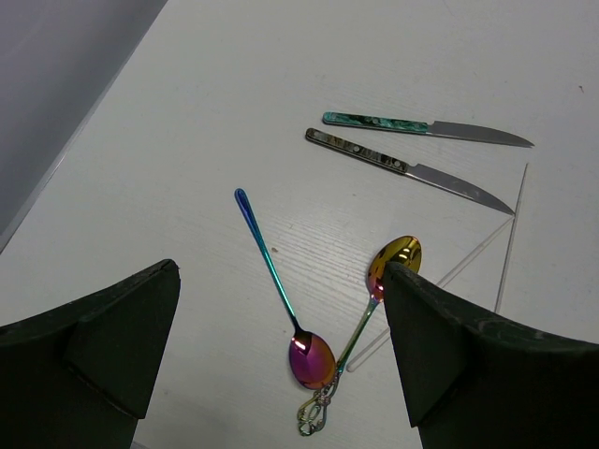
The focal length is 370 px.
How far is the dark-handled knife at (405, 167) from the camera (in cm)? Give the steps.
Physical size ≈ 22.6 cm
Edge pixels: (306, 131), (506, 204)
Size in pixels = √((506 − 306)² + (204 − 131)²) = 213 px
Distance = focal length × physical size / size in pixels = 370 × 22.6 / 213 = 39.3 cm
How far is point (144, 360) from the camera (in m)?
0.116
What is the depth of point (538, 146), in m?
0.405
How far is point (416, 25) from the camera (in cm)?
44.7
